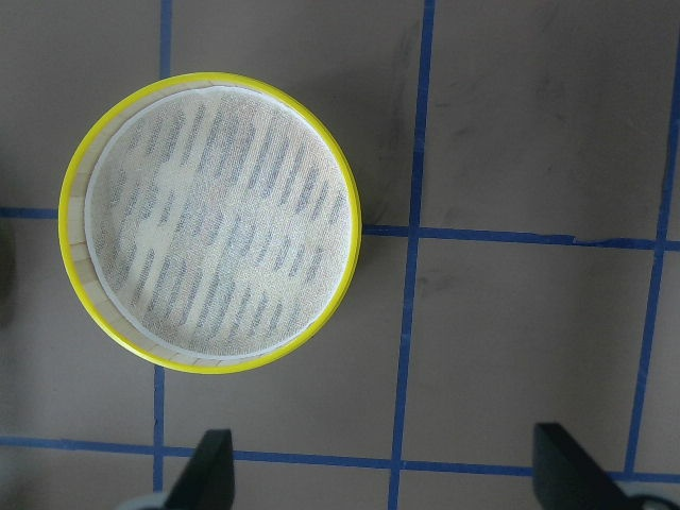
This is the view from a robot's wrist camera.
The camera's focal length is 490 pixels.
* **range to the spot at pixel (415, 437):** 50 cm
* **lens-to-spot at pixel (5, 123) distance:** 47 cm
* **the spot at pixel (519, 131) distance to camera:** 46 cm
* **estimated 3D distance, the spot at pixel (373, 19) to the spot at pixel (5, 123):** 36 cm
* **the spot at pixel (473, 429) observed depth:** 50 cm
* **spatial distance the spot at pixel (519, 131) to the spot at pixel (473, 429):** 30 cm
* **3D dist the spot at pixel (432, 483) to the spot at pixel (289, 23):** 48 cm
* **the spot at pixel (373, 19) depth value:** 45 cm
